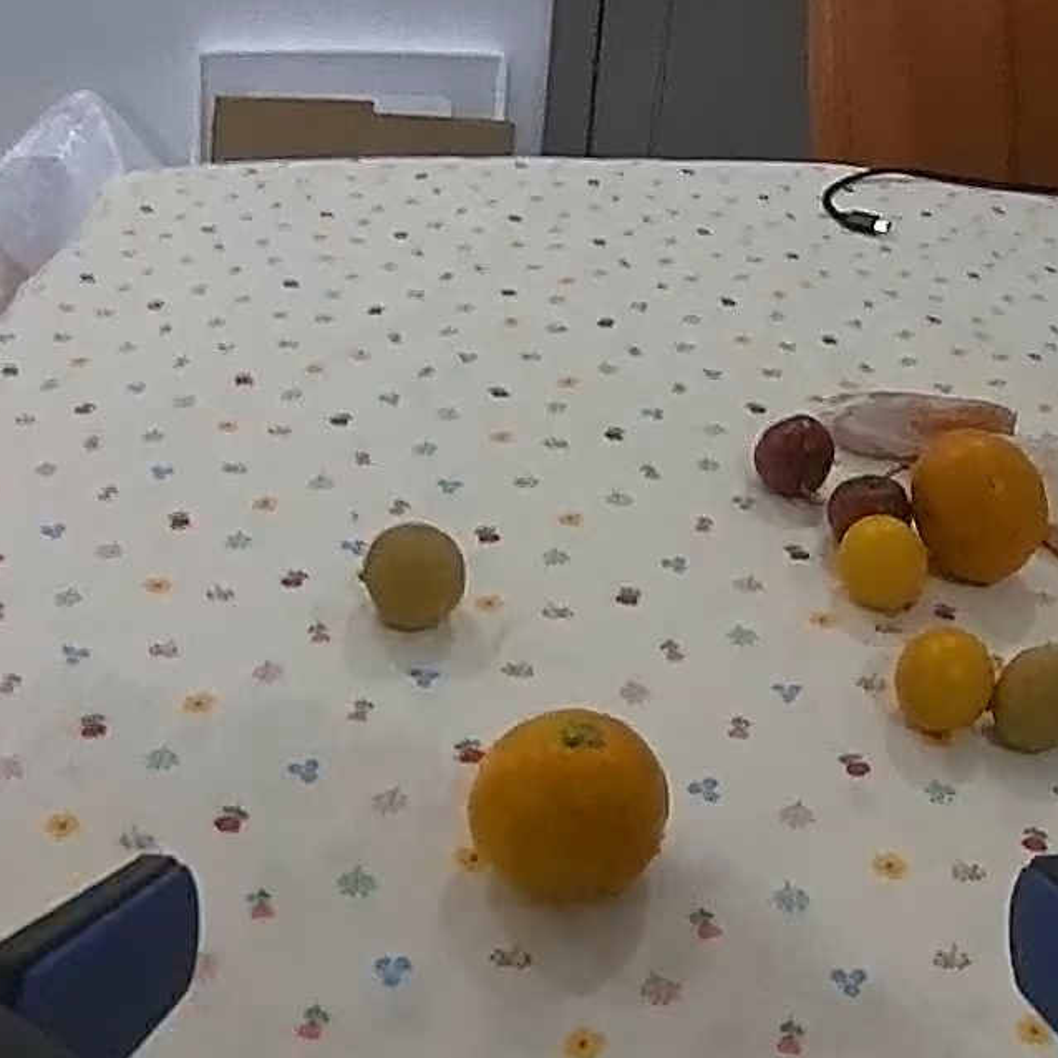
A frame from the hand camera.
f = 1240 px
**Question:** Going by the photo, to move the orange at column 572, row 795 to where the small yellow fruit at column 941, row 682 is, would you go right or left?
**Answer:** right

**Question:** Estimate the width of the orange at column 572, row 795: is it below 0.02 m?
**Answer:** no

